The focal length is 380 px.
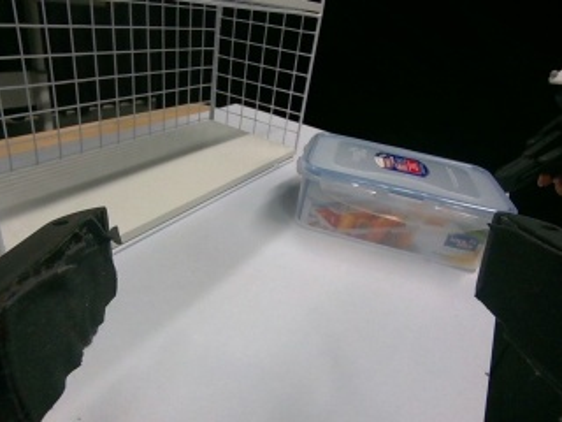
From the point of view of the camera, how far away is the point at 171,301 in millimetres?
266

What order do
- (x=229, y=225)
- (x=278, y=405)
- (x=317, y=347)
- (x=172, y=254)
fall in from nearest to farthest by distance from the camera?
(x=278, y=405), (x=317, y=347), (x=172, y=254), (x=229, y=225)

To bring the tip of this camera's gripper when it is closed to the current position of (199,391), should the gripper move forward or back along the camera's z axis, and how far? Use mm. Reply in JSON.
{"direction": "forward", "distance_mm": 96}

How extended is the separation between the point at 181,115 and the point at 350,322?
18.80 inches

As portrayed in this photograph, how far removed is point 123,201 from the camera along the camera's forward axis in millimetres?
344

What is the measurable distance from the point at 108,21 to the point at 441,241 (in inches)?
18.49

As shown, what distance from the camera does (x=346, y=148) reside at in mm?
405

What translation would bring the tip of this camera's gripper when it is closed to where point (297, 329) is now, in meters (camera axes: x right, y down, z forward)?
(0.008, 0.074, 0.151)

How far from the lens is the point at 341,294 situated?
0.305 metres

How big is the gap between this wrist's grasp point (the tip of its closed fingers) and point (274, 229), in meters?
0.262

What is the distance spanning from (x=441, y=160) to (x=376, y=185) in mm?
121

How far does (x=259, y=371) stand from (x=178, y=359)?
4.9 cm

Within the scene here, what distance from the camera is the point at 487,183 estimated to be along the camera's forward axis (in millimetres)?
383

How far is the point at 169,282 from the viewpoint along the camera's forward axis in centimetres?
28.4

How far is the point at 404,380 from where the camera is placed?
24.2 centimetres

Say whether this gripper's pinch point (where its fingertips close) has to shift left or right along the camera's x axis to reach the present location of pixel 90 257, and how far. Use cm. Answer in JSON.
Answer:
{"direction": "left", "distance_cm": 4.2}

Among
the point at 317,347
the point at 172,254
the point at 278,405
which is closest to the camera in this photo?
the point at 278,405

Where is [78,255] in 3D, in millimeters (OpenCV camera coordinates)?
(-39, 9, 72)

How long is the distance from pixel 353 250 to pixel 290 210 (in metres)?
0.085

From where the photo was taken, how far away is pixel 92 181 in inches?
14.41

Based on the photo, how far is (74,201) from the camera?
32.9 cm

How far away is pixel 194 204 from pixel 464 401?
0.272m

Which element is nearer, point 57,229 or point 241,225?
point 57,229

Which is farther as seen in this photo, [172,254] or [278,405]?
[172,254]

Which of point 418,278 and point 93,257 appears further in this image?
point 418,278

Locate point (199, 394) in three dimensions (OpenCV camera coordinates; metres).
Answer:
(-0.045, 0.102, 0.208)

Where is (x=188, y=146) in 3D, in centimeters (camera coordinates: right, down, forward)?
(-12.0, -8.3, 48.9)
